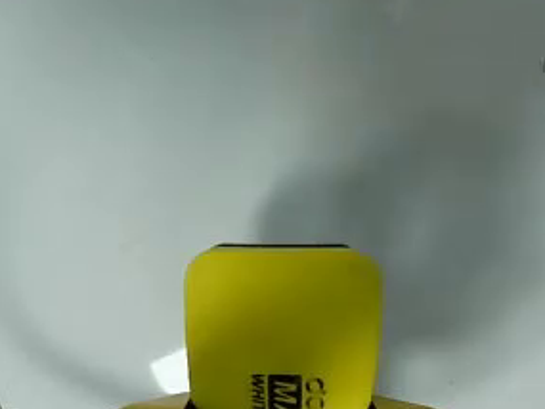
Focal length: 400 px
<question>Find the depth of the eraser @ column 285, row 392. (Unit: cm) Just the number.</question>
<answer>9.0</answer>
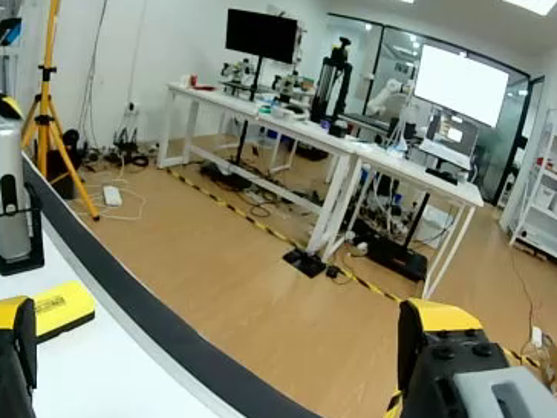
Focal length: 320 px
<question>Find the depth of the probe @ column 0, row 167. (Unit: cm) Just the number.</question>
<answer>27.0</answer>
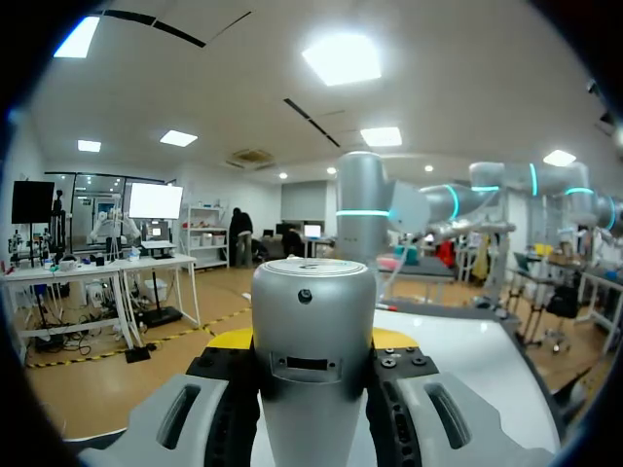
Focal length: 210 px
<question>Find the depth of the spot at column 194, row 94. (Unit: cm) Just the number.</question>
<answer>170.3</answer>
